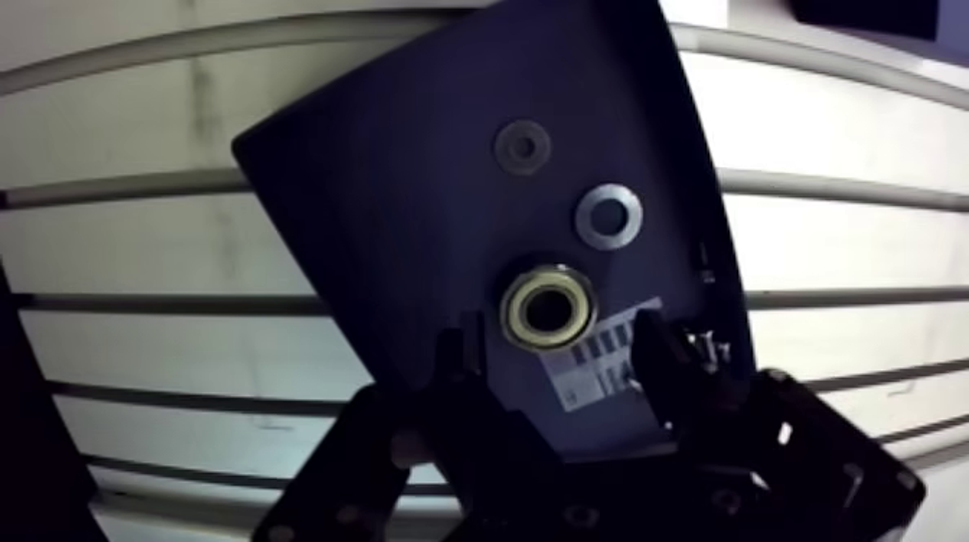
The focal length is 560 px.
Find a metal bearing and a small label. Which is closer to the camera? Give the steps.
Metal bearing: at (603, 235), depth ≈ 18.3 cm
Small label: at (590, 369), depth ≈ 20.9 cm
Compare the depths: 18.3 < 20.9
Answer: metal bearing
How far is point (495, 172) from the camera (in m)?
0.176
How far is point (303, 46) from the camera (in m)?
0.162
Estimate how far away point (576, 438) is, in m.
0.224
